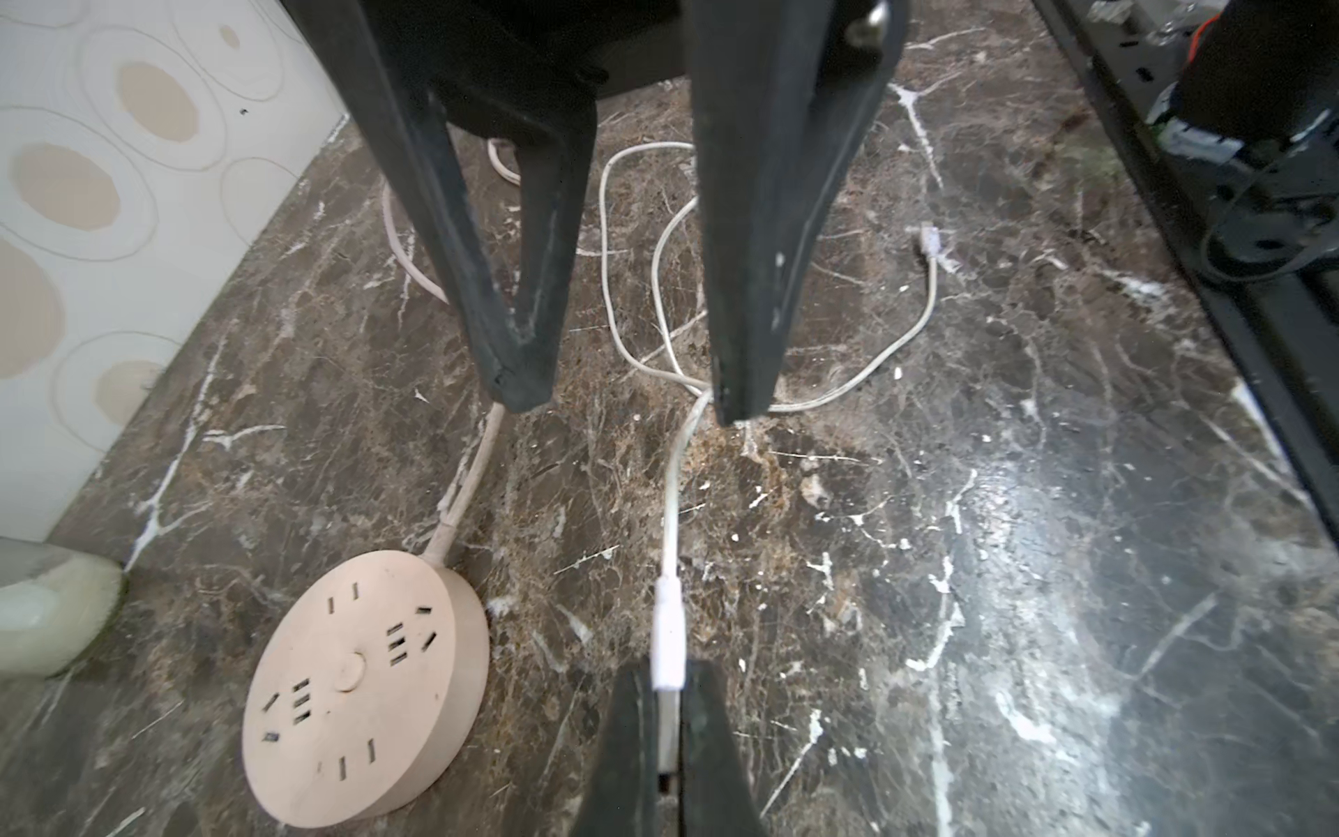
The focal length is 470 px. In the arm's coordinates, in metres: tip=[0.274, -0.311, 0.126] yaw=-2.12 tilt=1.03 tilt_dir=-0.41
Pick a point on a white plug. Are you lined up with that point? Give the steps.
White plug: at (669, 631)
Going straight down, the gripper lands at: (730, 701)
Offset right in the picture ≈ 0.003 m
Offset up in the picture ≈ 0.008 m
Picture right, in the arm's axes = (cos(yaw), sin(yaw)) = (cos(-2.12), sin(-2.12)) = (-0.522, -0.853)
Picture up, in the arm's axes = (-sin(yaw), cos(yaw)) = (0.853, -0.522)
Move = offset right · picture right + offset up · picture up = 0.003 · (-0.522, -0.853) + 0.008 · (0.853, -0.522) = (0.005, -0.007) m
New position = tip + move = (0.274, -0.311) + (0.005, -0.007) = (0.279, -0.318) m
Distance to move = √(0.005² + (-0.007)²) = 0.009 m
Lined up (within 0.02 m)? 0.009 < 0.02, so yes
